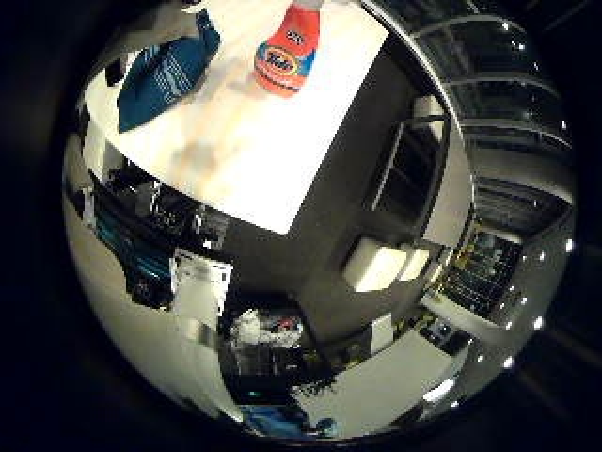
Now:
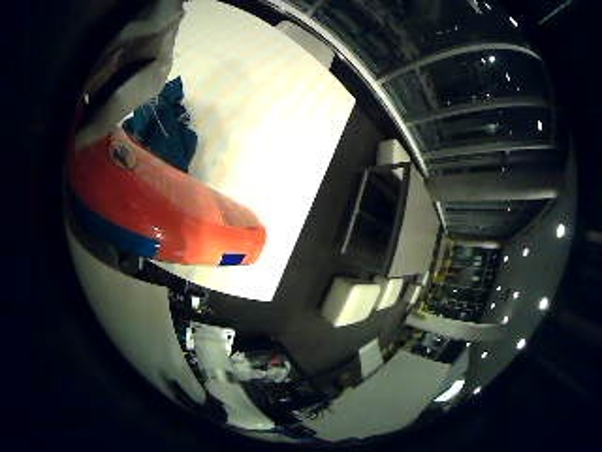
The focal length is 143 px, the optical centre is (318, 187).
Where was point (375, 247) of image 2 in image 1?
[405, 214]
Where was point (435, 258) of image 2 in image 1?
[461, 240]
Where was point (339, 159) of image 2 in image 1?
[372, 108]
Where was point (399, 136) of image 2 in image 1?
[436, 93]
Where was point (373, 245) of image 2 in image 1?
[404, 211]
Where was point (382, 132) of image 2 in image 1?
[417, 87]
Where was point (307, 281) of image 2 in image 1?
[332, 237]
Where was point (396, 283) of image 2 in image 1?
[422, 255]
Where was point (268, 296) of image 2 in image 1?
[282, 229]
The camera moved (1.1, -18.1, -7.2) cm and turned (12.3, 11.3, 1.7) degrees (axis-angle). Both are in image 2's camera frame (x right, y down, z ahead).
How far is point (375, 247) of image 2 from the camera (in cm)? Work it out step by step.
Same point in image 1: (405, 214)
Lens distortion: too large to triangulate
Estimated depth ≈ 184.6 cm
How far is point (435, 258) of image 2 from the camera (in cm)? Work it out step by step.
Same point in image 1: (461, 240)
Lens distortion: too large to triangulate
Estimated depth ≈ 324.1 cm
